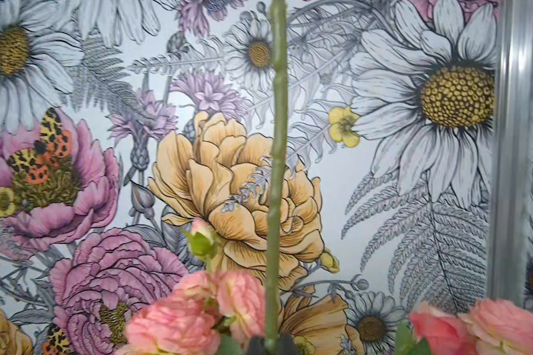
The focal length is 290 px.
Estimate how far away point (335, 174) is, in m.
0.53
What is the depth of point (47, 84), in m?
0.56
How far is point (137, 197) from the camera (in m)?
0.58
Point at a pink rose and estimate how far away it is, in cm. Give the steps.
Location: (447, 335)
Endpoints: (430, 347), (456, 318)
Size in pixels = sqrt((456 - 430)^2 + (347 - 318)^2) = 39 px
Physical size: about 4.3 cm
Distance = focal length * physical size / size in pixels = 290 * 4.3 / 39 = 32.0 cm
